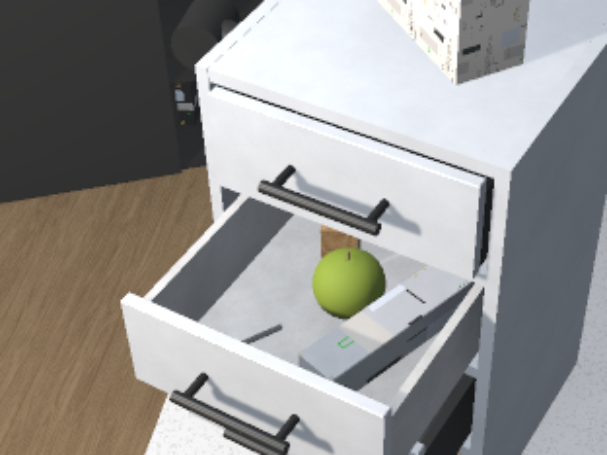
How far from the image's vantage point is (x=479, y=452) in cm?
115.0

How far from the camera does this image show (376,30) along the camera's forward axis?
1060 millimetres

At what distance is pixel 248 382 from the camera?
99.0 centimetres

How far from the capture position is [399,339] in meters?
1.066

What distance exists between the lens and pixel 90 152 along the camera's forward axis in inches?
109.12

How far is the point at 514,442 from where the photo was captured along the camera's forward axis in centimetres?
125.4
